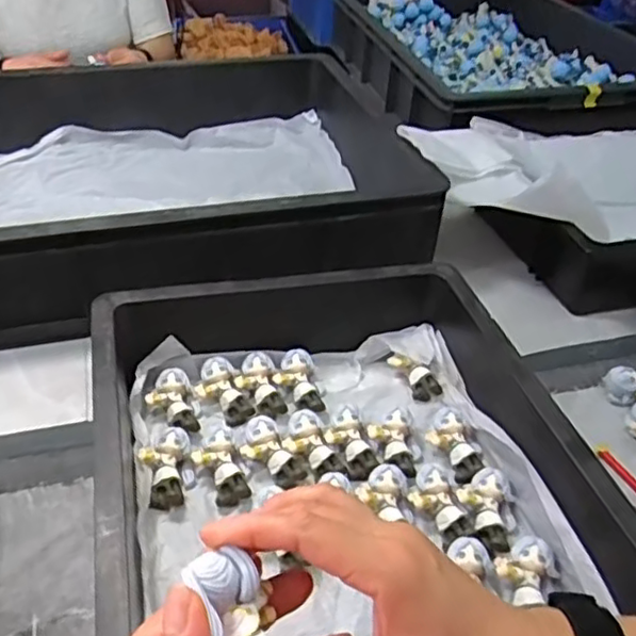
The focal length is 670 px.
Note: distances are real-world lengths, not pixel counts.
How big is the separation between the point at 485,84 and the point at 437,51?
11.4cm

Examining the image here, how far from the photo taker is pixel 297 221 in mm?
626

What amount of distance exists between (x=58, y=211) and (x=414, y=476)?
510 millimetres

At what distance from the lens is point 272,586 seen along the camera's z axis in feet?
0.94

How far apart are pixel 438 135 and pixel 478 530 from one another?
0.44 meters

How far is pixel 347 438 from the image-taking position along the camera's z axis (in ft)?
1.72

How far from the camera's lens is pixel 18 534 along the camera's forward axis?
1.497ft

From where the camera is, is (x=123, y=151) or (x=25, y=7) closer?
(x=123, y=151)

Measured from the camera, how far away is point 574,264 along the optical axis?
65.9 centimetres

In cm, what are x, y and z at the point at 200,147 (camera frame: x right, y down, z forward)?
(-15.8, -22.9, 89.7)

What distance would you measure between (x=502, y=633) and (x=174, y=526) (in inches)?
10.23

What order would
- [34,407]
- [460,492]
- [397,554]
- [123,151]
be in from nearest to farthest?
[397,554], [460,492], [34,407], [123,151]

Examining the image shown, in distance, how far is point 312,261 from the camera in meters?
0.65

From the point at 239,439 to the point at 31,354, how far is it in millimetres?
228

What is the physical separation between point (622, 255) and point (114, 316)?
469mm

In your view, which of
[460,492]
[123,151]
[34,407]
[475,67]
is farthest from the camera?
[475,67]

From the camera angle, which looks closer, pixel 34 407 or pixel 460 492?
pixel 460 492

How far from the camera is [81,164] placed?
83.4 cm

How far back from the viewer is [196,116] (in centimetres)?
90.8

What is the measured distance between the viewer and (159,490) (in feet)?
1.54

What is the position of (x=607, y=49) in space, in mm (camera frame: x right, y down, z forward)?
(427, -395, 999)

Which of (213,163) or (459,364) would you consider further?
(213,163)

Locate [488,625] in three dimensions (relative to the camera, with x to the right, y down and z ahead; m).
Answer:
(0.068, 0.123, 0.267)
